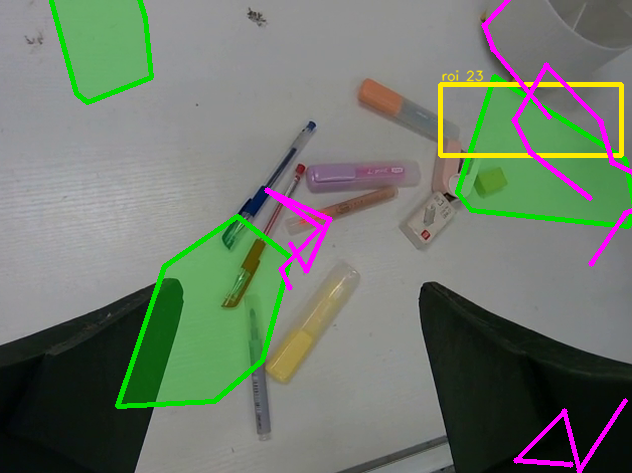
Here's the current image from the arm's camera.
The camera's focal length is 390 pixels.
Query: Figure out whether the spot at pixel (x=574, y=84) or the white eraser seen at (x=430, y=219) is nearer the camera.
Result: Comparing the white eraser seen at (x=430, y=219) with the spot at pixel (x=574, y=84), the nearer to the camera is the white eraser seen at (x=430, y=219).
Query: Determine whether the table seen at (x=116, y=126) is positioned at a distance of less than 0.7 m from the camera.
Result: yes
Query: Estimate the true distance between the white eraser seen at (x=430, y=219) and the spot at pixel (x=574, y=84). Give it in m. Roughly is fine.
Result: Measured in 3D, the distance from the white eraser seen at (x=430, y=219) to the spot at pixel (x=574, y=84) is 0.30 m.
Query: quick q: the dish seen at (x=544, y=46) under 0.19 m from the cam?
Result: no
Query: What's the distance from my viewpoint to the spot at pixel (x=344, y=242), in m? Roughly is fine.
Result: From the viewpoint of this photo, the spot at pixel (x=344, y=242) is 0.37 m away.
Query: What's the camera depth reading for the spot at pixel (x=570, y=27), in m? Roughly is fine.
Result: In camera coordinates, the spot at pixel (x=570, y=27) has a depth of 0.38 m.
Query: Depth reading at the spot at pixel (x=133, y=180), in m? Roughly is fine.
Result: The distance from the camera to the spot at pixel (x=133, y=180) is 0.33 m.
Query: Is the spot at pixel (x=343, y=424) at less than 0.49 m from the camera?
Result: yes
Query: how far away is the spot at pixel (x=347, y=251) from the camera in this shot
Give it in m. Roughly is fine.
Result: The spot at pixel (x=347, y=251) sits 0.37 m from the camera.
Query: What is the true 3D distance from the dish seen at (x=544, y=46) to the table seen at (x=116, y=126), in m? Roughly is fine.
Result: A straight line from the dish seen at (x=544, y=46) to the table seen at (x=116, y=126) would be 0.42 m long.
